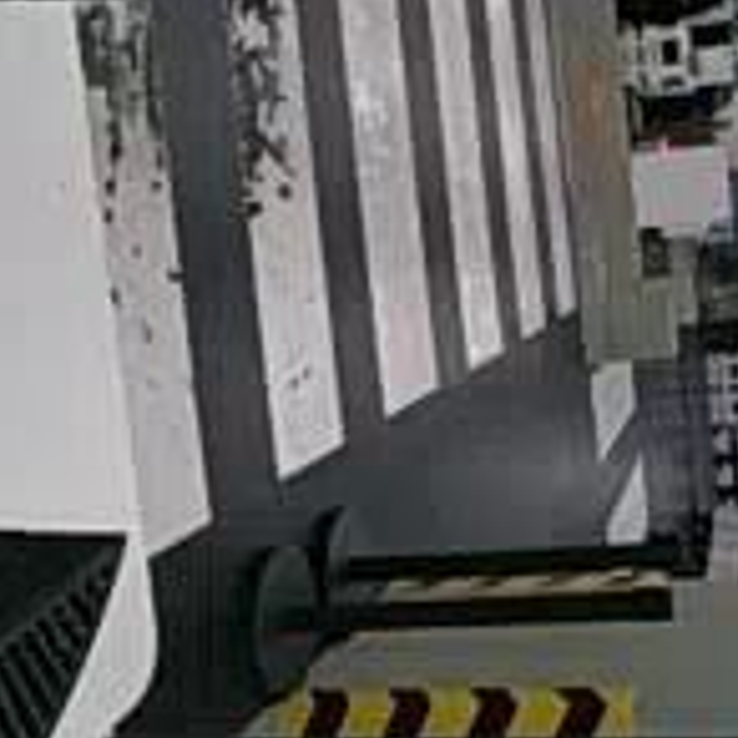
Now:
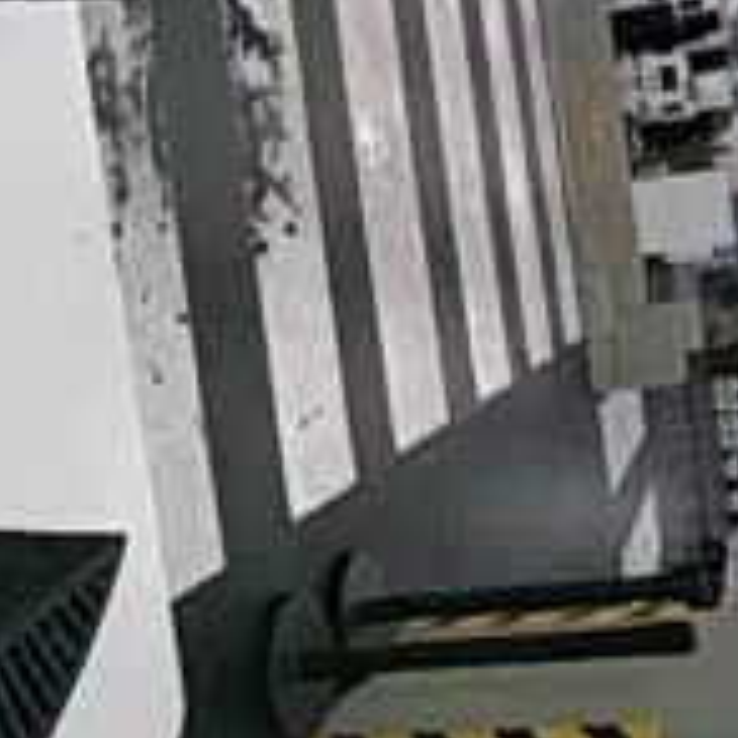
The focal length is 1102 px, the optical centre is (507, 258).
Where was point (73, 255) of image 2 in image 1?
[60, 211]
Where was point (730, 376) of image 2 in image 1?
[723, 351]
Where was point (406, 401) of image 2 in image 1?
[396, 367]
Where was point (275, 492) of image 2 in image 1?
[263, 452]
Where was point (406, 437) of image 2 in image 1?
[396, 401]
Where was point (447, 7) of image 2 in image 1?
out of view
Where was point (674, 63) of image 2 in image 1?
[677, 37]
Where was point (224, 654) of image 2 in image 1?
[209, 606]
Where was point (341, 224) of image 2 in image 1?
[336, 189]
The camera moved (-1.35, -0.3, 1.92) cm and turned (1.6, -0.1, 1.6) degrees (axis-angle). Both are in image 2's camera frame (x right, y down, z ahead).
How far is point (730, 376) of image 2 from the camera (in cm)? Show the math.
In image 1: (723, 351)
Lens distortion: small
Corrected for the turn = (723, 351) rotated by (-1.6, 0.1, -1.6) degrees = (729, 376)
Parallax in x = 729 − 730 = -1 px, too small to triangulate
Depth by eye ≈ 1392.6 cm
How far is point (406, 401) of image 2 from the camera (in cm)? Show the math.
In image 1: (396, 367)
Lens distortion: small
Corrected for the turn = (396, 367) rotated by (-1.6, 0.1, -1.6) degrees = (401, 401)
Parallax in x = 401 − 406 = -5 px, too small to triangulate
Depth by eye ≈ 338.8 cm
